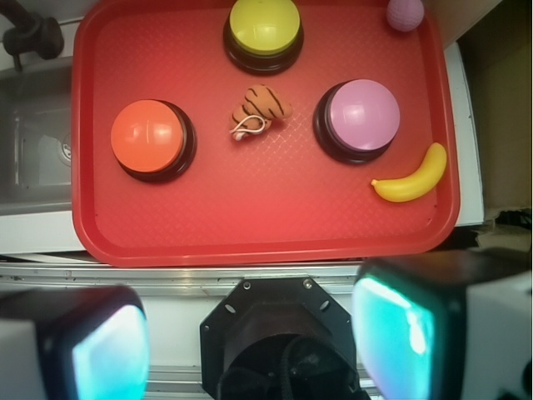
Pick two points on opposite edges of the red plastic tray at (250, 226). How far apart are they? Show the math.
Real size ≈ 41.1 cm
Edge pixels: (72, 133), (453, 133)
Size in pixels = 453 - 72 = 381 px
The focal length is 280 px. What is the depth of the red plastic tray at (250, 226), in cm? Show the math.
Distance = focal length * real size / size in pixels = 280 * 41.1 / 381 = 30.2 cm
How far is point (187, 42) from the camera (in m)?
0.299
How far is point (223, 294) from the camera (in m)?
0.284
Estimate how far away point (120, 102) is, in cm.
29.4
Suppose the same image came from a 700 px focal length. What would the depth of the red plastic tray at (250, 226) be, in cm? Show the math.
Distance = focal length * real size / size in pixels = 700 * 41.1 / 381 = 75.5 cm
